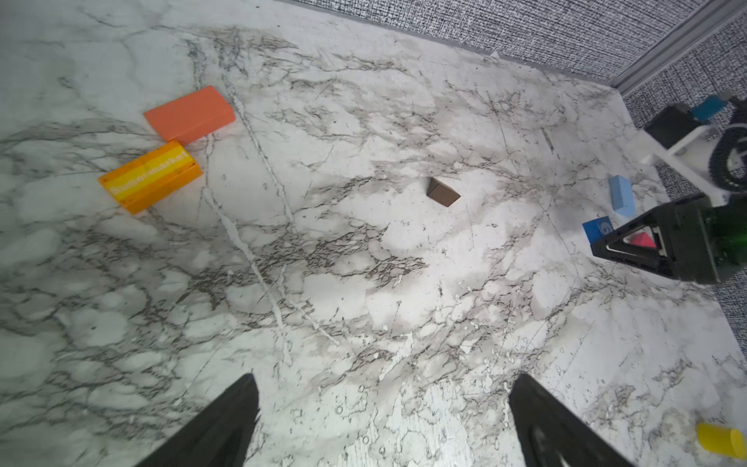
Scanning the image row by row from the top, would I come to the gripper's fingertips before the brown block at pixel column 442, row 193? No.
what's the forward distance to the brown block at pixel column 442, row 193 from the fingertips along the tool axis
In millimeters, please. 219mm.
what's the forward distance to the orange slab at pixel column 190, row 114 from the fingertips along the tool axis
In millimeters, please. 187mm.
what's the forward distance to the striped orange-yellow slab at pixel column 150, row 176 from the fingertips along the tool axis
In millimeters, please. 141mm.
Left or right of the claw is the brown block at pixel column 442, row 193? Right.
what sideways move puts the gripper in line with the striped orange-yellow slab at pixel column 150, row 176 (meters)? Left 0.178m.
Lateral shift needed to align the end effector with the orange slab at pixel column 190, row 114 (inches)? Left 6.5in.
